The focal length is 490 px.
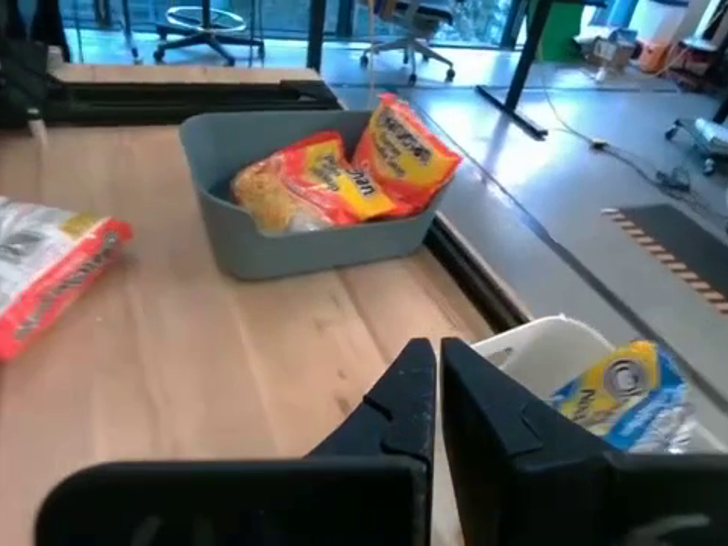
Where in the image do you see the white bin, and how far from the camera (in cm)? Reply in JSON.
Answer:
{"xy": [537, 338], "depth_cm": 27.8}

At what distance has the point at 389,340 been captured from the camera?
36.2cm

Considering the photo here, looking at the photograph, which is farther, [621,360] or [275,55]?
[275,55]

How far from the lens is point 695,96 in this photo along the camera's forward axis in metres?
4.152

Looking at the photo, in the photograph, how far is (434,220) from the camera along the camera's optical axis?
0.459 m

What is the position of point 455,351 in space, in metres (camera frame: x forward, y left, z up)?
(0.096, -0.018, -0.015)

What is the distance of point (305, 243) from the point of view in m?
0.374

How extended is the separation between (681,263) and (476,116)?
59.85 inches

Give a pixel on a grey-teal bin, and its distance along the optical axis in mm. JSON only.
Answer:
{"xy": [279, 249], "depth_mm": 367}

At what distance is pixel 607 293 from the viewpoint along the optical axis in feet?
6.051

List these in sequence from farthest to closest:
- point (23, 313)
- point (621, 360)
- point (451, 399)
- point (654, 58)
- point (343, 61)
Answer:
1. point (654, 58)
2. point (343, 61)
3. point (23, 313)
4. point (621, 360)
5. point (451, 399)

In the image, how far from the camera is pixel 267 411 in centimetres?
30.4

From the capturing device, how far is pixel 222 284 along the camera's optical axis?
383 mm

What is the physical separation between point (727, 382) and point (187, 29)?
10.758 ft

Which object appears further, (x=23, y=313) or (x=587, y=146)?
(x=587, y=146)

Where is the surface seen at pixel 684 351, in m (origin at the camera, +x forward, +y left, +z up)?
(1.659, -1.135, -0.277)

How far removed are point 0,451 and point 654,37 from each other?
18.028ft

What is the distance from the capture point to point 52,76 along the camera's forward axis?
21.64 inches

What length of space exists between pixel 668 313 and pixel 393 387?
6.823 ft
